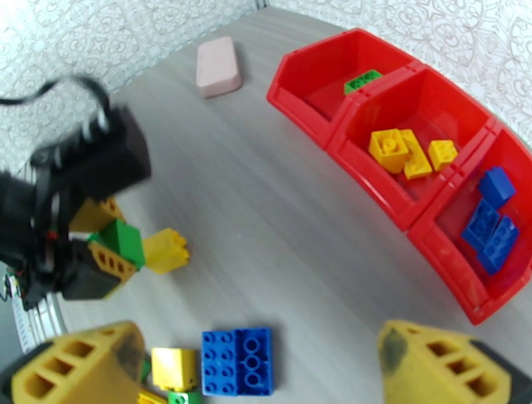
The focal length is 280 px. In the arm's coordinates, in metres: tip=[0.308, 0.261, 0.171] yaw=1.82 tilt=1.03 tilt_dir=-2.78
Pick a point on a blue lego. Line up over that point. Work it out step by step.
Blue lego: at (237, 361)
Going straight down, the gripper lands at: (300, 348)
Gap right in the image ≈ -0.053 m
Gap up in the image ≈ -0.011 m
Image right, in the arm's axes = (cos(yaw), sin(yaw)) = (cos(1.82), sin(1.82)) = (-0.247, 0.969)
Image up, in the arm's axes = (-sin(yaw), cos(yaw)) = (-0.969, -0.247)
Move = gap right × image right + gap up × image up = -0.053 × (-0.247, 0.969) + (-0.011) × (-0.969, -0.247) = (0.024, -0.049) m
Goal = tip + move = (0.308, 0.261) + (0.024, -0.049) = (0.332, 0.212) m
Length of the move = √(0.024² + (-0.049)²) = 0.055 m
Lined up before the move (within 0.02 m)? 0.055 ≥ 0.02, so no
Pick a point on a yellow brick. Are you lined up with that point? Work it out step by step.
Yellow brick: at (442, 150)
Going straight down, the gripper lands at: (300, 348)
Gap right in the image ≈ 0.186 m
Gap up in the image ≈ 0.187 m
Image right, in the arm's axes = (cos(yaw), sin(yaw)) = (cos(1.82), sin(1.82)) = (-0.247, 0.969)
Image up, in the arm's axes = (-sin(yaw), cos(yaw)) = (-0.969, -0.247)
Move = gap right × image right + gap up × image up = 0.186 × (-0.247, 0.969) + 0.187 × (-0.969, -0.247) = (-0.227, 0.134) m
Goal = tip + move = (0.308, 0.261) + (-0.227, 0.134) = (0.081, 0.395) m
Length of the move = √((-0.227)² + 0.134²) = 0.264 m
Lined up (within 0.02 m)? 0.264 ≥ 0.02, so no
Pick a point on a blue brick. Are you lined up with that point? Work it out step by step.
Blue brick: at (477, 233)
Going straight down, the gripper lands at: (300, 348)
Gap right in the image ≈ 0.195 m
Gap up in the image ≈ 0.079 m
Image right, in the arm's axes = (cos(yaw), sin(yaw)) = (cos(1.82), sin(1.82)) = (-0.247, 0.969)
Image up, in the arm's axes = (-sin(yaw), cos(yaw)) = (-0.969, -0.247)
Move = gap right × image right + gap up × image up = 0.195 × (-0.247, 0.969) + 0.079 × (-0.969, -0.247) = (-0.125, 0.169) m
Goal = tip + move = (0.308, 0.261) + (-0.125, 0.169) = (0.183, 0.430) m
Length of the move = √((-0.125)² + 0.169²) = 0.210 m
Lined up (within 0.02 m)? 0.210 ≥ 0.02, so no
